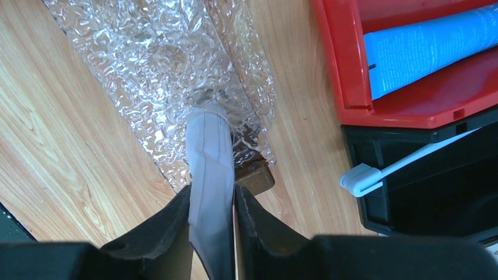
Q: Which one is less far from the gripper tips: the black bin at pixel (413, 206) or the brown block at pixel (256, 176)?
A: The brown block.
Q: If you want to line up with the toothbrush at pixel (358, 179), is it a left or a right move?
A: Right.
Q: Sideways, where's the red bin at pixel (341, 73) compared to the fingertips (inches)?
A: Right 3.9 inches.
